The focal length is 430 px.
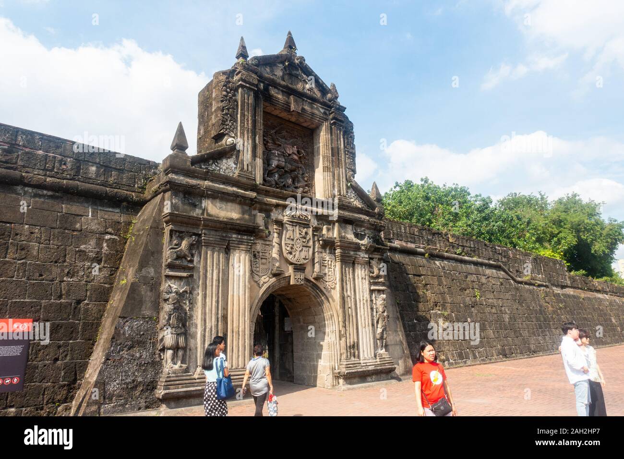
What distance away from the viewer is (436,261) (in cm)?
1684

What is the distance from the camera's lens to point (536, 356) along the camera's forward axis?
61.8 feet

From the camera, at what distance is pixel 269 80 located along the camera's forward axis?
10508 mm

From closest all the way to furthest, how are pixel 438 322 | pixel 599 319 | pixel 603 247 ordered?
pixel 438 322 < pixel 599 319 < pixel 603 247

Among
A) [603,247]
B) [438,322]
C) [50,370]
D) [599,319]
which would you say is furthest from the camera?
[603,247]

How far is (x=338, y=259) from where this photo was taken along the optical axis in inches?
416

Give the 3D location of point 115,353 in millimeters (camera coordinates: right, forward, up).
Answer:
(-3151, 6984, -1986)

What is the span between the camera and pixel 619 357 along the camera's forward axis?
1752 cm

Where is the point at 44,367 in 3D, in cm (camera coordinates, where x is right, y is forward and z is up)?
(-428, 697, -221)

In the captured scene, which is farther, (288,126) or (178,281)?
(288,126)

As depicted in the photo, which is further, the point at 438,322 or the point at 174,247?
the point at 438,322

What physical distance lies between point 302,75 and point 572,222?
3249 cm

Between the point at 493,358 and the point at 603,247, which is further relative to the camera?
the point at 603,247

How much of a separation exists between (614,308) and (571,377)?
28.5 meters

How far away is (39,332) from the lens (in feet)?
23.3

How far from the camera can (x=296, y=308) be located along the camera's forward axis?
1100cm

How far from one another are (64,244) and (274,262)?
403 cm

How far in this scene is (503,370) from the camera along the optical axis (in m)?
13.7

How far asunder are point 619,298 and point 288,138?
29.5m

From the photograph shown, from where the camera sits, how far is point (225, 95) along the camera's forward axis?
9641mm

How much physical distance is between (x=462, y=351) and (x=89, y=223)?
1282 cm

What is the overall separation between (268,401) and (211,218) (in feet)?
12.5

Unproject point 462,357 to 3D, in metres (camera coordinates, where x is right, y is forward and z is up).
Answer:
(5.27, 15.28, -4.51)
